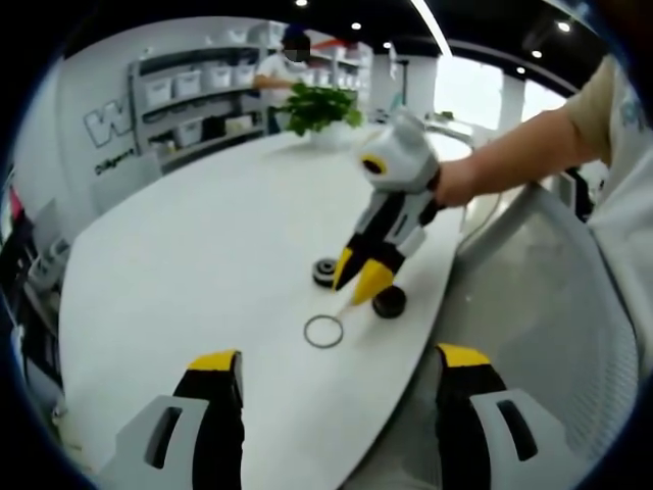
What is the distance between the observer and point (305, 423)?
0.515 ft

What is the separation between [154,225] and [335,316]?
0.54 m

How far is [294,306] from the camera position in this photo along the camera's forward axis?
0.27 metres

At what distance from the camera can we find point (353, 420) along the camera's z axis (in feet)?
0.53

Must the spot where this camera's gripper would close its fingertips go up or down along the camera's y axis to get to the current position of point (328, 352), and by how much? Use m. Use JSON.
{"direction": "down", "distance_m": 0.052}

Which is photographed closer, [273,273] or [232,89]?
[273,273]

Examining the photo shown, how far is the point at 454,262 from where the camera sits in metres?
0.35

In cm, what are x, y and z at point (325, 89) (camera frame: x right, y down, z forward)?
(-3.3, -67.0, 71.6)

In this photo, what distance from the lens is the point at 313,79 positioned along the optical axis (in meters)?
2.51

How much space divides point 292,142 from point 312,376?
43.58 inches

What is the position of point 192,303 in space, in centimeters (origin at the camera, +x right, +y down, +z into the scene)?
(-20.5, 7.6, 25.9)

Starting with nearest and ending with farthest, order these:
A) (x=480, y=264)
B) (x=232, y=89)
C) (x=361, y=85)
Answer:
(x=480, y=264), (x=232, y=89), (x=361, y=85)

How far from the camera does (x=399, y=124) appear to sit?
166 millimetres

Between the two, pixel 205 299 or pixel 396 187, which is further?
pixel 205 299

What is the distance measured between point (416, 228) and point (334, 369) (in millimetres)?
164

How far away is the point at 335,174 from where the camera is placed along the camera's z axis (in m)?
0.62

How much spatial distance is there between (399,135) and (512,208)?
0.717 ft

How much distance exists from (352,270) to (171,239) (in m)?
0.40

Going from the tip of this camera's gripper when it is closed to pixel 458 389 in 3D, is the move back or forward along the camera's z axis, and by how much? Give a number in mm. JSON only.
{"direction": "back", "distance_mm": 55}

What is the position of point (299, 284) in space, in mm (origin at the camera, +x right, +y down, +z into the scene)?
(-48, 45, 294)

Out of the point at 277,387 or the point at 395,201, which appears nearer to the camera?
the point at 277,387

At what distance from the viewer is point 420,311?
10.08 inches

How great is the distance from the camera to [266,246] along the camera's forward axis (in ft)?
1.17

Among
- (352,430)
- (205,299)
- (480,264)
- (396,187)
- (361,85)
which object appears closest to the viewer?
(352,430)

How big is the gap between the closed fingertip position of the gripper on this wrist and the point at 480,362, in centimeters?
7.7

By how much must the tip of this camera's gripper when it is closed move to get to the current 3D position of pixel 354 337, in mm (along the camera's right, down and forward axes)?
(20, 40, 118)

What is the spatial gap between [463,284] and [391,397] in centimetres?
22.2
